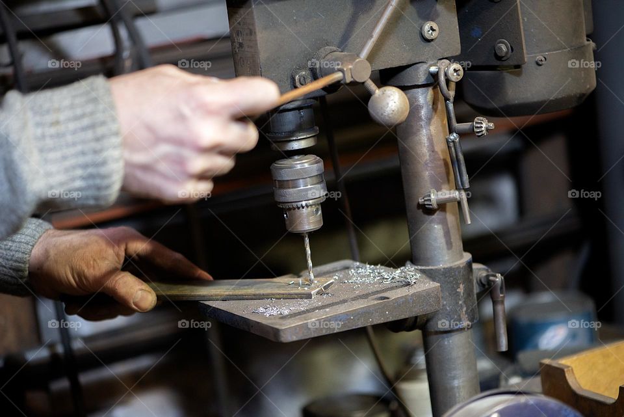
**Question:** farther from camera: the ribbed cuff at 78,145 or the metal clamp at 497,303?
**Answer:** The metal clamp, I'd say.

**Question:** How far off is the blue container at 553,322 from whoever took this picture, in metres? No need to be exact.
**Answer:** I'd estimate 1.40 metres.

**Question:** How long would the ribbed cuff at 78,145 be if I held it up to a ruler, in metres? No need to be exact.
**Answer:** I'd put the ribbed cuff at 78,145 at 0.09 metres.

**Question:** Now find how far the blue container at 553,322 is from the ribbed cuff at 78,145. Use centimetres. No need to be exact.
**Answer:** 83 centimetres or so.

